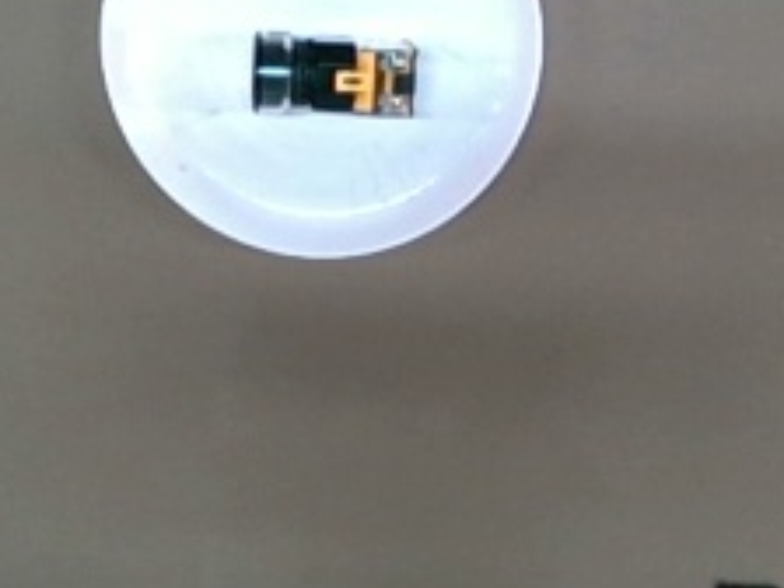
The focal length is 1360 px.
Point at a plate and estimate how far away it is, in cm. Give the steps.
Location: (323, 197)
Edges: (99, 38), (544, 38)
Size in pixels = 544 - 99 = 445 px
Real size ≈ 18.7 cm
Distance from the camera = focal length * real size / size in pixels = 1360 * 18.7 / 445 = 57.2 cm
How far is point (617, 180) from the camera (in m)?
0.599
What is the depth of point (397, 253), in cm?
60.5
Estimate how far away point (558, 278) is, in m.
0.607
